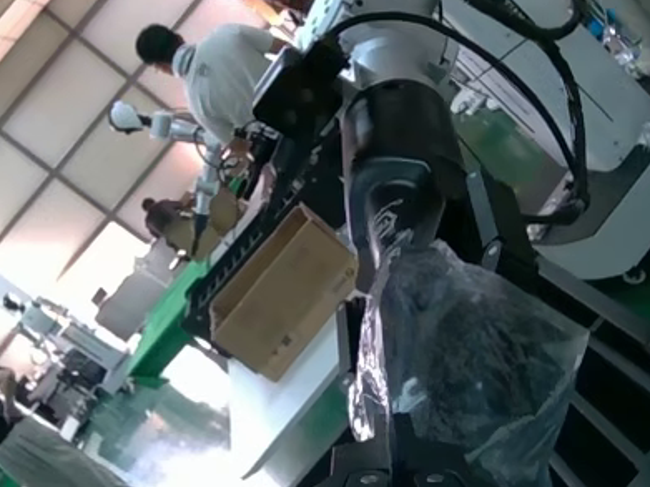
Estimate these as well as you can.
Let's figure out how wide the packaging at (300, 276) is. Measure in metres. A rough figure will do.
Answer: 0.3 m
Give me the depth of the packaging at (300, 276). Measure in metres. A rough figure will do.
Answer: 1.3 m
